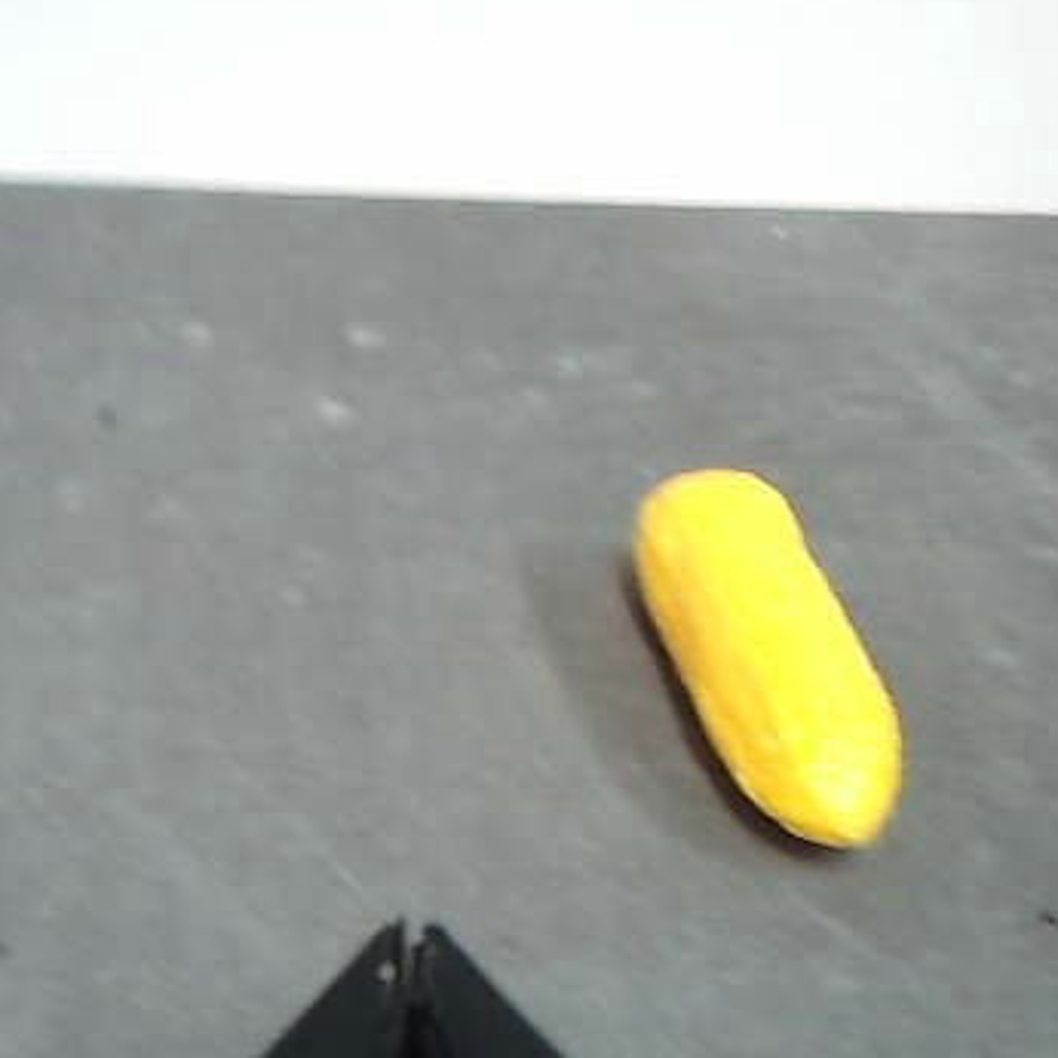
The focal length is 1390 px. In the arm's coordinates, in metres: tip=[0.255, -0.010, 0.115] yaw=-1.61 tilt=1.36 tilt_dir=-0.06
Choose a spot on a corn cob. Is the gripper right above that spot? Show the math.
Corn cob: at (771, 654)
Going straight down, the gripper lands: below the picture
Error right in the picture: about 0.087 m
Error up in the picture: about 0.173 m
Picture right, in the arm's axes = (cos(yaw), sin(yaw)) = (cos(-1.61), sin(-1.61)) = (-0.039, -0.999)
Picture up, in the arm's axes = (-sin(yaw), cos(yaw)) = (0.999, -0.039)
Move = error right * picture right + error up * picture up = 0.087 * (-0.039, -0.999) + 0.173 * (0.999, -0.039) = (0.169, -0.094) m
New position = tip + move = (0.255, -0.010) + (0.169, -0.094) = (0.424, -0.104) m
Distance to move = sqrt(0.169^2 + (-0.094)^2) = 0.193 m
Lined up (within 0.02 m)? 0.193 >= 0.02, so no
